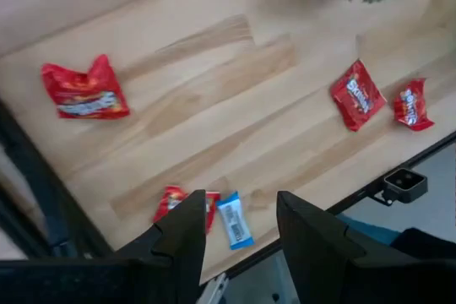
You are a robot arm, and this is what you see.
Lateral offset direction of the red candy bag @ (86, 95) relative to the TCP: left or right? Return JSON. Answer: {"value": "left"}
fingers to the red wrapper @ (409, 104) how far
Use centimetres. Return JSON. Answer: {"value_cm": 42.3}
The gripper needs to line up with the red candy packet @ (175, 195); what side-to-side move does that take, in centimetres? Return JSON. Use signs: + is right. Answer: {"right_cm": -6.5}
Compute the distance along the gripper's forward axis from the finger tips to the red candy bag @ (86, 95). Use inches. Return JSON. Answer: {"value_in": 7.2}
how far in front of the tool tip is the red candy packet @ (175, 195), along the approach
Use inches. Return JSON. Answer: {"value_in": 8.3}
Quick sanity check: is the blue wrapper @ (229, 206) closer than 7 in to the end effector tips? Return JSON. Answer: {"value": false}
